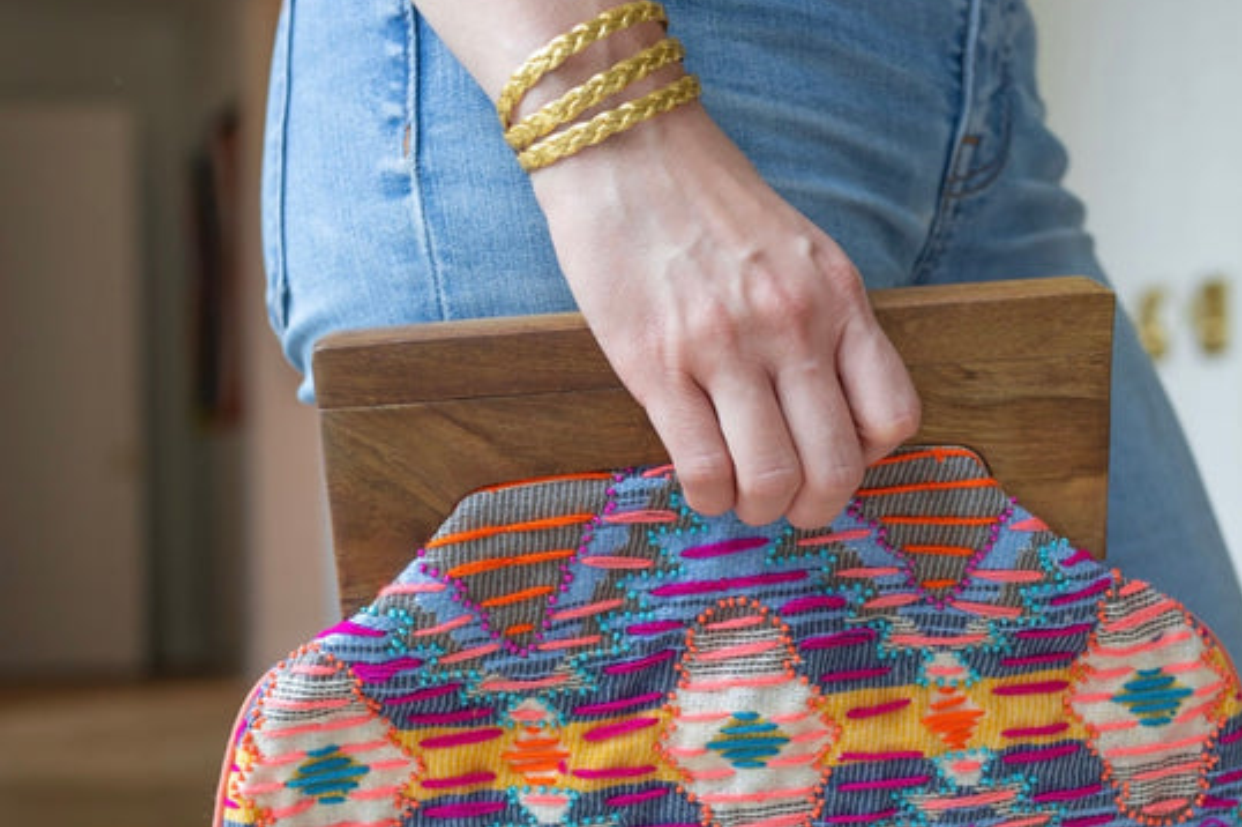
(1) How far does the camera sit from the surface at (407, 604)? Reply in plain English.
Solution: The camera sees the surface at (407, 604) at a depth of 28.9 in.
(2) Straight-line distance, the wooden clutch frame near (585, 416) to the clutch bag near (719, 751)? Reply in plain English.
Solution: The Euclidean distance from the wooden clutch frame near (585, 416) to the clutch bag near (719, 751) measures 4.3 in.
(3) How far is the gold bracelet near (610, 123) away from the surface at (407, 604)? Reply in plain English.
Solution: As the crow flies, the gold bracelet near (610, 123) to the surface at (407, 604) is 5.9 in.
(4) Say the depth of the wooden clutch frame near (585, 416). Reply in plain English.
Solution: From the lens, the wooden clutch frame near (585, 416) is about 29.0 in away.
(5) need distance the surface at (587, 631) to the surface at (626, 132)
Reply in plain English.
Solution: distance from the surface at (587, 631) to the surface at (626, 132) is roughly 5.8 in
